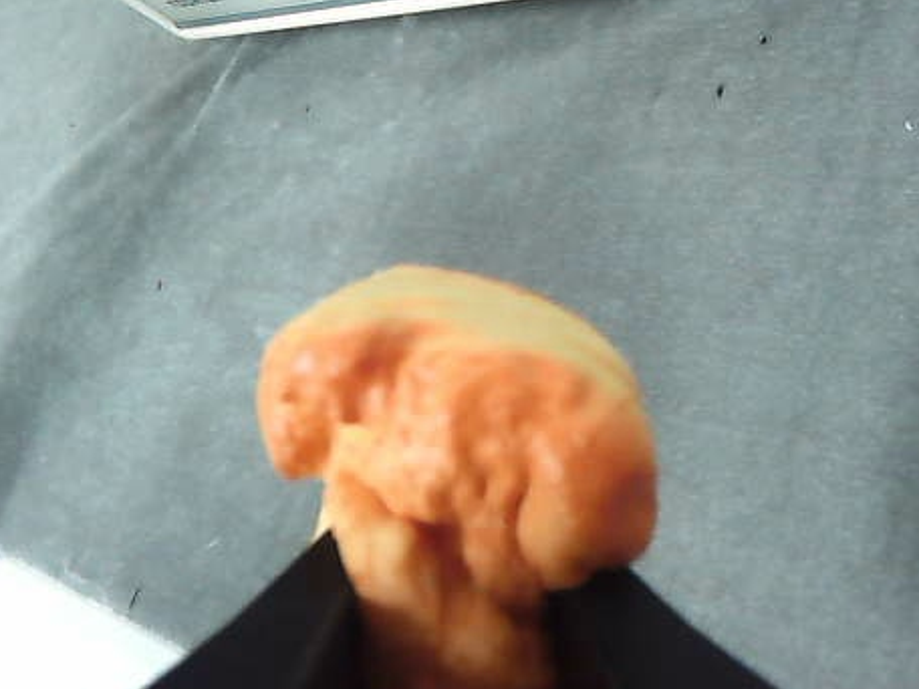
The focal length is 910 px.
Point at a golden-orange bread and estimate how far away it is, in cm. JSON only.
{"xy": [468, 422], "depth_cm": 8.7}
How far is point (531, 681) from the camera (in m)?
0.09
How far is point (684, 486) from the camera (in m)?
0.29
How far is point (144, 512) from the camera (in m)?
0.43
